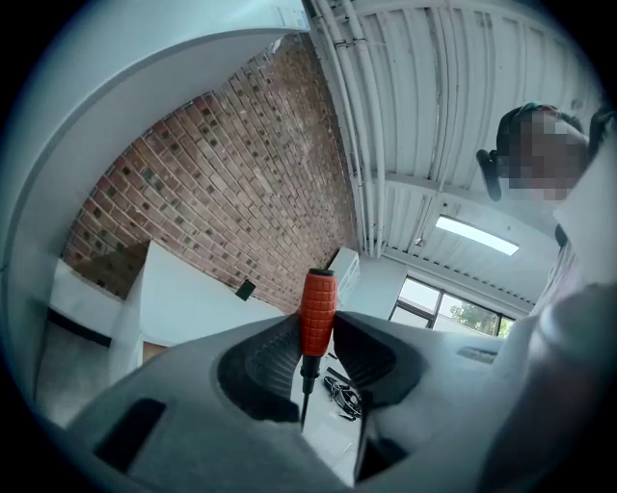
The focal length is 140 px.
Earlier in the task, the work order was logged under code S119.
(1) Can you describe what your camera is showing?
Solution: My gripper is holding a screwdriver with a red-orange handle in a room with a brick wall, a white ceiling and windows, and a person is at the right.
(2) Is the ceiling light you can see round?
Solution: No, the ceiling light is a long rectangle.
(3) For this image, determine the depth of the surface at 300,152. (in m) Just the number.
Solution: 1.06
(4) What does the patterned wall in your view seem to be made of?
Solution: Brick
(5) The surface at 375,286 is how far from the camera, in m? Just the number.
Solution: 2.90
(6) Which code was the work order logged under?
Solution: S119
